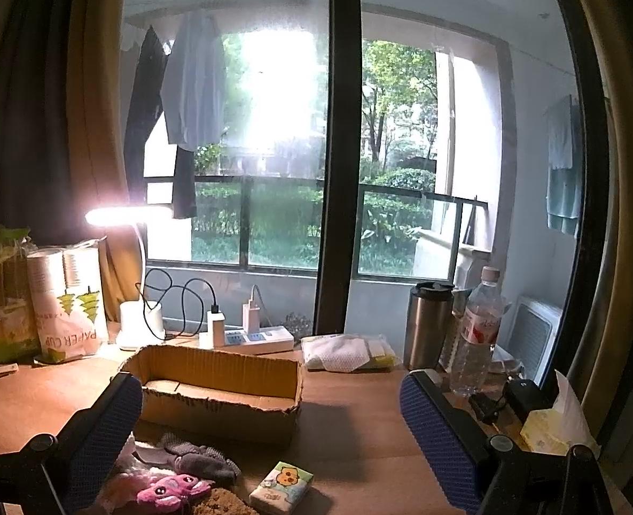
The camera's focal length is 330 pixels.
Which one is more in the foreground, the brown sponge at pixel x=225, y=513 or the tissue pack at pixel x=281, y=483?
Closer: the brown sponge
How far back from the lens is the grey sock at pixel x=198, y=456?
Its depth is about 294 mm.
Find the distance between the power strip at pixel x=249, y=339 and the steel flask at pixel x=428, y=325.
Around 356 mm, point to point.
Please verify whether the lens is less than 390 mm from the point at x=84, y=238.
nope
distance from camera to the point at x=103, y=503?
I'd say 207 mm.
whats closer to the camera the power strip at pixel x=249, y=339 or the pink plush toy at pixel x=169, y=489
I'd say the pink plush toy.
